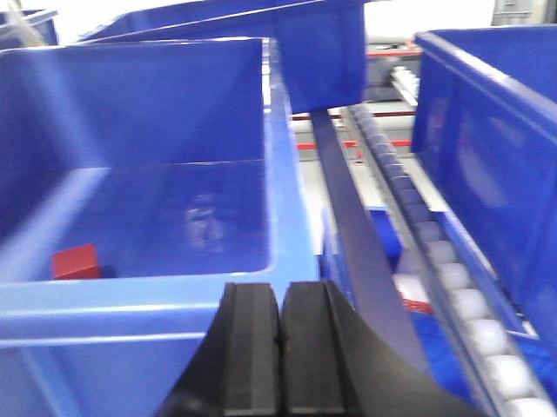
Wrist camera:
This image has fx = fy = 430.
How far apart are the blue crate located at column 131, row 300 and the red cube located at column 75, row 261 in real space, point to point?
Approximately 10.8 inches.

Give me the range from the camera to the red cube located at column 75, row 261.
Its depth is about 15.3 inches.

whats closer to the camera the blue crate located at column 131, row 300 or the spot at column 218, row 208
Pretty sure it's the blue crate located at column 131, row 300.

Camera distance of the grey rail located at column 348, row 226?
It's roughly 18.2 inches from the lens.

